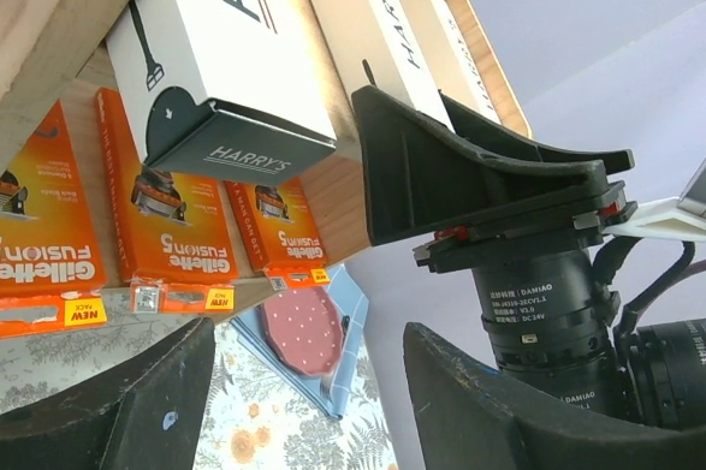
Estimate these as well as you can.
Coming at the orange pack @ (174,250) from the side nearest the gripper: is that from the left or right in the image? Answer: right
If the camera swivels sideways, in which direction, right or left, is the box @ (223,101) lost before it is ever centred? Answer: right
